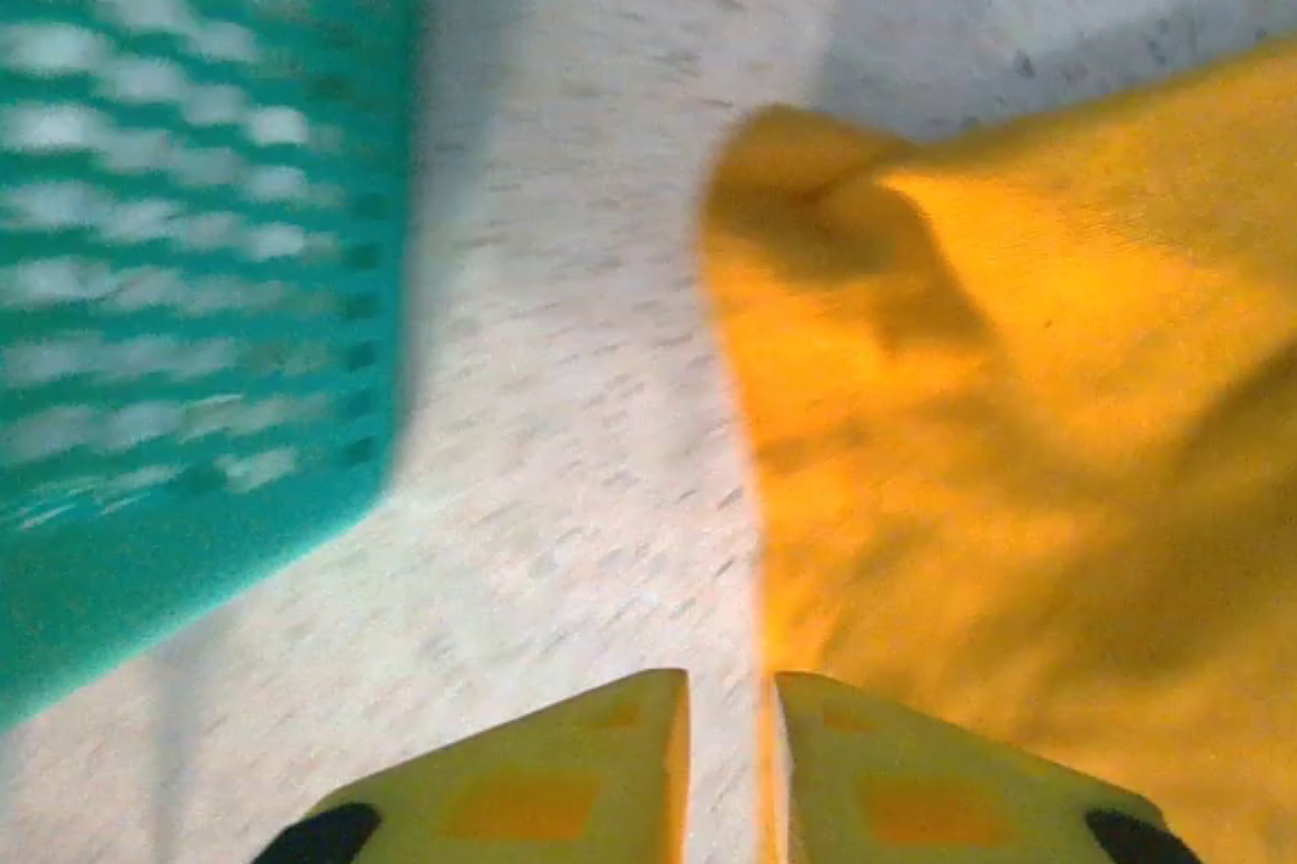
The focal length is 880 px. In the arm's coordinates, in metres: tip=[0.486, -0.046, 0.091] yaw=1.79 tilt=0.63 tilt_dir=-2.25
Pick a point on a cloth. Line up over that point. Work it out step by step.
Cloth: pixel (1087, 366)
Spot straight below the gripper: (888, 593)
Error right in the image: about 0.032 m
Error up in the image: about 0.039 m
Image right, in the arm's axes = (cos(yaw), sin(yaw)) = (cos(1.79), sin(1.79)) = (-0.217, 0.976)
Image up, in the arm's axes = (-sin(yaw), cos(yaw)) = (-0.976, -0.217)
Move = error right * image right + error up * image up = 0.032 * (-0.217, 0.976) + 0.039 * (-0.976, -0.217) = (-0.045, 0.023) m
Target = tip + move = (0.486, -0.046) + (-0.045, 0.023) = (0.441, -0.023) m
Length of the move = sqrt((-0.045)^2 + 0.023^2) = 0.051 m
Already lined up (within 0.02 m)? 0.051 >= 0.02, so no
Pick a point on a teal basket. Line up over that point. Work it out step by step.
Teal basket: pixel (209, 16)
Spot straight below the gripper: (888, 593)
Error right in the image: about -0.096 m
Error up in the image: about 0.096 m
Image right, in the arm's axes = (cos(yaw), sin(yaw)) = (cos(1.79), sin(1.79)) = (-0.217, 0.976)
Image up, in the arm's axes = (-sin(yaw), cos(yaw)) = (-0.976, -0.217)
Move = error right * image right + error up * image up = -0.096 * (-0.217, 0.976) + 0.096 * (-0.976, -0.217) = (-0.073, -0.115) m
Target = tip + move = (0.486, -0.046) + (-0.073, -0.115) = (0.413, -0.161) m
Length of the move = sqrt((-0.073)^2 + (-0.115)^2) = 0.136 m
Already lined up (within 0.02 m)? 0.136 >= 0.02, so no
